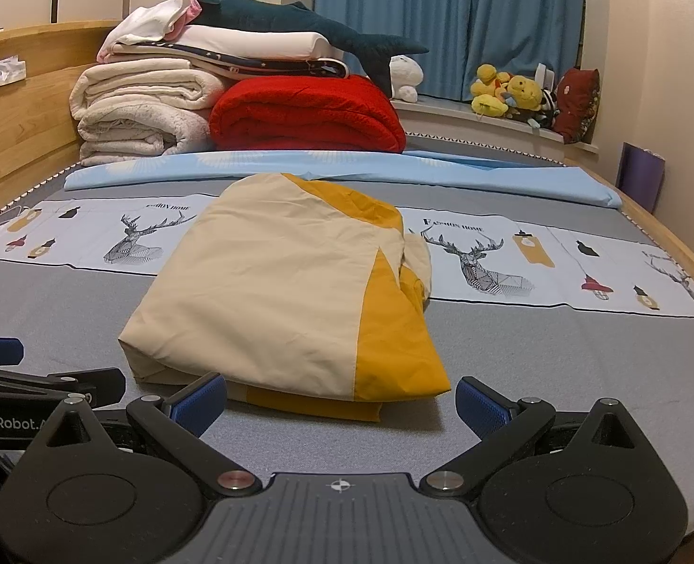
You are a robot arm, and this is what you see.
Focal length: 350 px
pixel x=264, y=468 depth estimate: 26.3 cm.
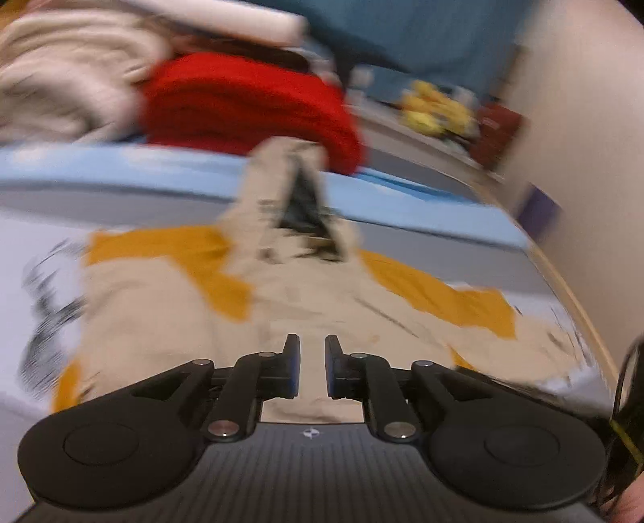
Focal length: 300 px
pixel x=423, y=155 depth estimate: 126.2 cm.
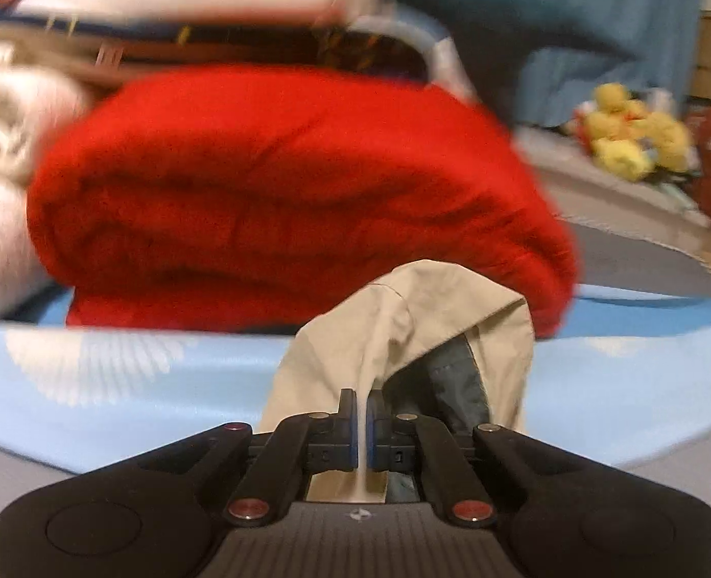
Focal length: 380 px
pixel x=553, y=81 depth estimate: 118.1 cm.
